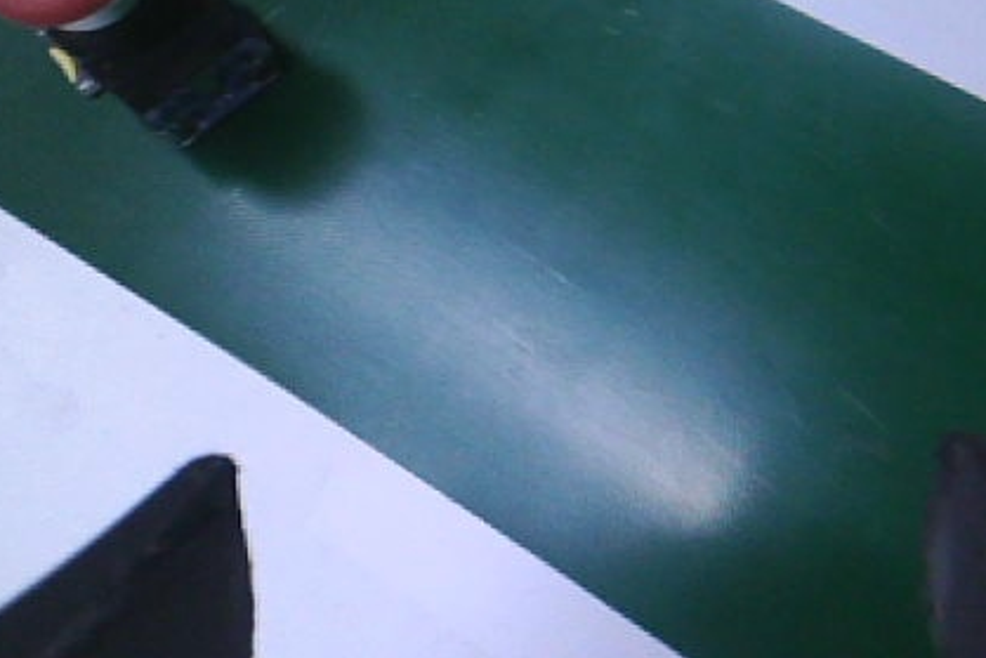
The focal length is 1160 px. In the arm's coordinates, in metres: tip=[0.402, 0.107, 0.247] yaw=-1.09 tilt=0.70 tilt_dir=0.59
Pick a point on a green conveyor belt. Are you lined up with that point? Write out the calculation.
Green conveyor belt: at (638, 255)
Going straight down, the gripper lands at: (674, 585)
Offset right in the image ≈ -0.006 m
Offset up in the image ≈ 0.075 m
Image right, in the arm's axes = (cos(yaw), sin(yaw)) = (cos(-1.09), sin(-1.09)) = (0.462, -0.887)
Image up, in the arm's axes = (-sin(yaw), cos(yaw)) = (0.887, 0.462)
Move = offset right × image right + offset up × image up = -0.006 × (0.462, -0.887) + 0.075 × (0.887, 0.462) = (0.064, 0.040) m
New position = tip + move = (0.402, 0.107) + (0.064, 0.040) = (0.466, 0.147) m
Length of the move = √(0.064² + 0.040²) = 0.075 m
Lined up (within 0.02 m)? 0.075 ≥ 0.02, so no
